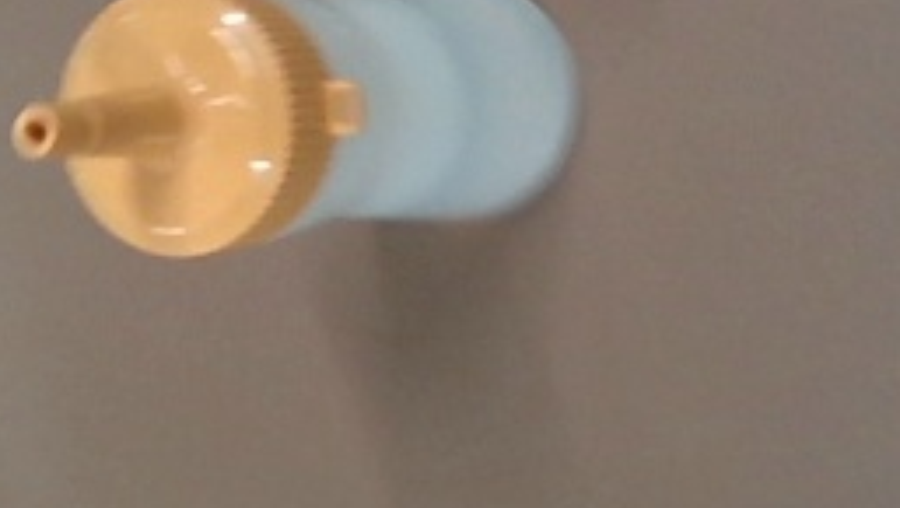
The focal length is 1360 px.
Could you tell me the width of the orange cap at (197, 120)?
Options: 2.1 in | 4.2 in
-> 2.1 in
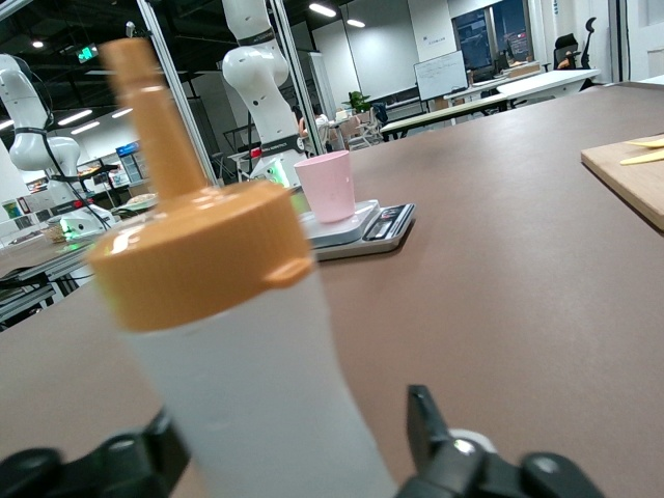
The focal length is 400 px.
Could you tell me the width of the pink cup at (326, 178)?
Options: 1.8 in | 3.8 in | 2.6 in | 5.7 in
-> 2.6 in
